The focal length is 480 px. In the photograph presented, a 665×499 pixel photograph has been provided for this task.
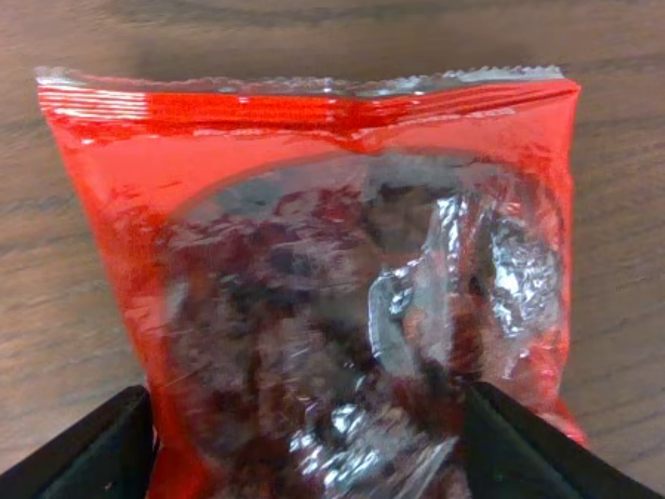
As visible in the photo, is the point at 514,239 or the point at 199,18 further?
the point at 199,18

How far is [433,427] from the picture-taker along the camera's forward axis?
8.8cm

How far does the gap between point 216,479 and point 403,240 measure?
2.13 inches

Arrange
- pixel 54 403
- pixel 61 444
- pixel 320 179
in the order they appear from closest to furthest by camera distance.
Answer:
pixel 61 444
pixel 320 179
pixel 54 403

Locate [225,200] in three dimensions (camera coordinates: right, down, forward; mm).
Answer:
(-20, -9, 88)

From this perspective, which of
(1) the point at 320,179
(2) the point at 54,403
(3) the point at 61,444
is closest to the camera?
(3) the point at 61,444

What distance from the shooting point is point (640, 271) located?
128 mm

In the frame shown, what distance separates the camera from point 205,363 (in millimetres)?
85

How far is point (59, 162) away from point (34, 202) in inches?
0.47

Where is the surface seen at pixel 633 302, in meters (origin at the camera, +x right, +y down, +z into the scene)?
(0.077, 0.014, 0.127)

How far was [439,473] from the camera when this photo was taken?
0.288 feet

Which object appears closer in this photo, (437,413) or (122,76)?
(437,413)

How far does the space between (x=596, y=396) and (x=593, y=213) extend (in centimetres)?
4.6

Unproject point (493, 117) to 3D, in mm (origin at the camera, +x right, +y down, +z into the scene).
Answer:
(31, -26, 95)

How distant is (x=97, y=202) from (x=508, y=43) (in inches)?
4.34

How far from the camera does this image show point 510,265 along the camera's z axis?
0.309 feet

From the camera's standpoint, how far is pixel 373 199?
90 mm

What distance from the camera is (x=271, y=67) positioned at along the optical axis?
125mm

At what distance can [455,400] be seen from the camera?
0.090 m

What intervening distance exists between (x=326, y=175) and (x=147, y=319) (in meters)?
0.042

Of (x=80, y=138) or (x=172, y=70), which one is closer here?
(x=80, y=138)

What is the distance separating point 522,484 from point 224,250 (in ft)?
0.195

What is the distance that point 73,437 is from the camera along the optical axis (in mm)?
71
